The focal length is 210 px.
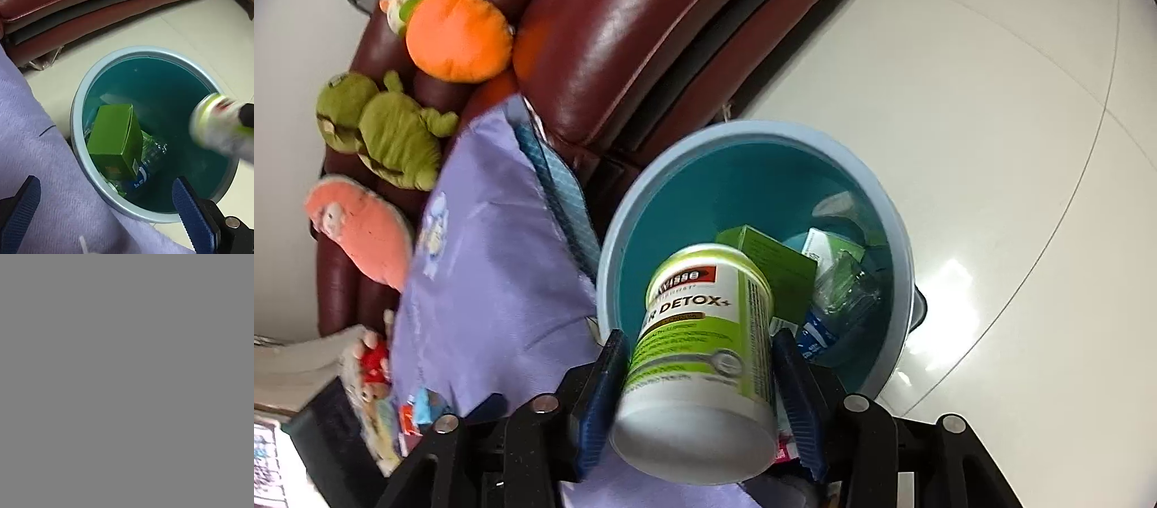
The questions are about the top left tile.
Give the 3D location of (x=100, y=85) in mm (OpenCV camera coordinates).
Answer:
(-36, -56, 284)

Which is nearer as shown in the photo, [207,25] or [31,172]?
[31,172]

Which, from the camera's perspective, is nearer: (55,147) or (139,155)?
(55,147)

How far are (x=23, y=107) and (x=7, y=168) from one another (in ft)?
0.16

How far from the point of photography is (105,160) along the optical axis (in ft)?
1.05

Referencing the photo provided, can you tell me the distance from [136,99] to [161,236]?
245 mm

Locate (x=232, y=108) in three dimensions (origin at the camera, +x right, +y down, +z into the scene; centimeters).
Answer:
(9.2, -1.5, 16.8)

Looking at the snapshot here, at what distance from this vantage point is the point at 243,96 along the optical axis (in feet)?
3.21

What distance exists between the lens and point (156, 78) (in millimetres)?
337

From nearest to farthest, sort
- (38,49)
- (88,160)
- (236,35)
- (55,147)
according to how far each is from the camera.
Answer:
(55,147) < (88,160) < (38,49) < (236,35)

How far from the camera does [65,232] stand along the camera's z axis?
12.5 cm

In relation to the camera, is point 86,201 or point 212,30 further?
point 212,30

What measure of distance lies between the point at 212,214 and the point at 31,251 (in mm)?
114

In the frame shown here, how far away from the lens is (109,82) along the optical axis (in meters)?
0.30

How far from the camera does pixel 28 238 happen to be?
0.12 meters

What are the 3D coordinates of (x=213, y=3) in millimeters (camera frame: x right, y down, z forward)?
(660, -891, 1271)

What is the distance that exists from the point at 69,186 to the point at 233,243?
4.38 inches

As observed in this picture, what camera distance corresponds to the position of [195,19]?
1.10 m

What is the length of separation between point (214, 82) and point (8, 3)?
40.8 centimetres

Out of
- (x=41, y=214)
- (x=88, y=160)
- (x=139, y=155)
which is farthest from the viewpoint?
(x=139, y=155)

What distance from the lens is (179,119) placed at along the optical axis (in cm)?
38.7

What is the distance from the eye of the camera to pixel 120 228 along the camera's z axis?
0.486 feet

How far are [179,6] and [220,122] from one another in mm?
1192
